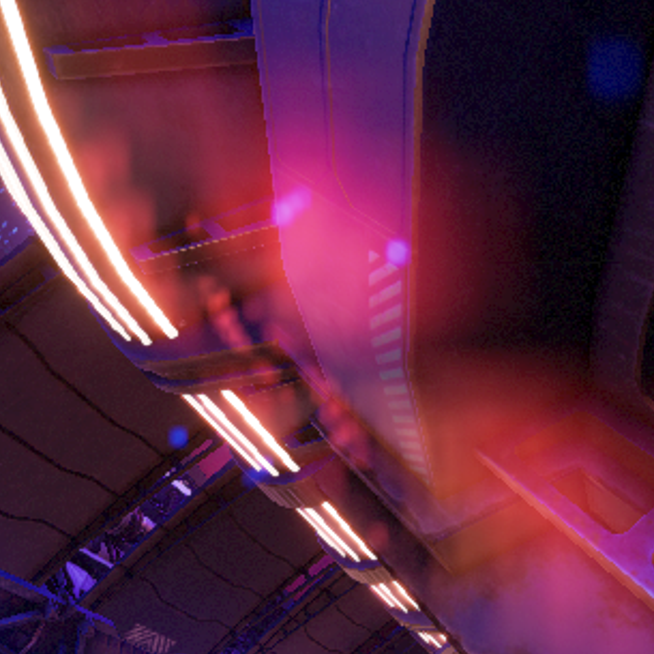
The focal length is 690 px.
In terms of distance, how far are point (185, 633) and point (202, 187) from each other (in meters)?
11.1

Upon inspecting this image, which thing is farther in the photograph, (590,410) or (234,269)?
(234,269)

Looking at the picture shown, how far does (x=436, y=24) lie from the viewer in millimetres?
1361

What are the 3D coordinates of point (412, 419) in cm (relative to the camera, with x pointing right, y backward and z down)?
(26, -214, 29)

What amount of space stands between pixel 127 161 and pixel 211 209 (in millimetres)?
429

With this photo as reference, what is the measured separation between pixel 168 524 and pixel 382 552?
8.32 m

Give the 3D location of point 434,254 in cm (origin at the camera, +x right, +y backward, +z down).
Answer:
(25, -169, -17)

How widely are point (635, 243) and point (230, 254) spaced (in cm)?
193

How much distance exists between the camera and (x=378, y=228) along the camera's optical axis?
1751 millimetres

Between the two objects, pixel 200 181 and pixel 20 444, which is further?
pixel 20 444

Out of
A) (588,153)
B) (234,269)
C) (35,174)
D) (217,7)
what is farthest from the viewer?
(234,269)

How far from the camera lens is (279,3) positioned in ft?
5.62

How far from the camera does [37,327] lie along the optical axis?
7.35 metres

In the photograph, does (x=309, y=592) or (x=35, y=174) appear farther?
(x=309, y=592)

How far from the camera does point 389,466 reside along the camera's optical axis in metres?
2.58

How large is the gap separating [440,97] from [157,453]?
28.6 ft

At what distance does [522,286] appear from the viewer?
1862 millimetres

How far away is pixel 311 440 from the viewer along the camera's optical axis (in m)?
4.34

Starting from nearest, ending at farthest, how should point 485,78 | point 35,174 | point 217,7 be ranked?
1. point 485,78
2. point 217,7
3. point 35,174

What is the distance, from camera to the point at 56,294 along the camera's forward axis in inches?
286

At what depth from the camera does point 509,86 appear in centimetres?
149

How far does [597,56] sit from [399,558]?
193cm

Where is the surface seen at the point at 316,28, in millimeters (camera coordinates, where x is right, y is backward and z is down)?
(-33, -1625, -685)
